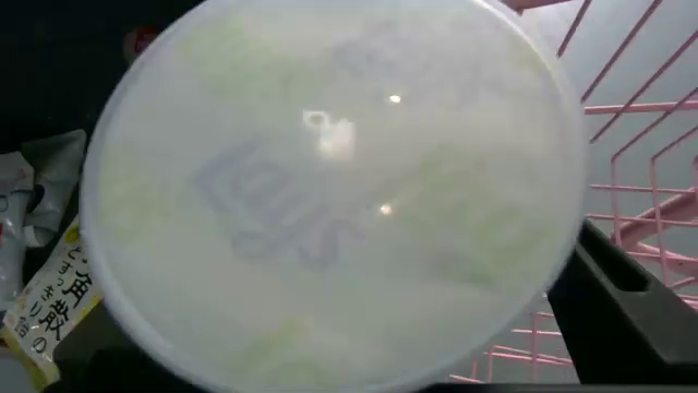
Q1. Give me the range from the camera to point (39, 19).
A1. 34.6 cm.

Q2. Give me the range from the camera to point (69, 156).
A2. 52.3 cm.

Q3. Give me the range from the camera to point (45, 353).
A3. 38.6 cm.

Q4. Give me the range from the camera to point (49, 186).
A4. 50.0 cm.

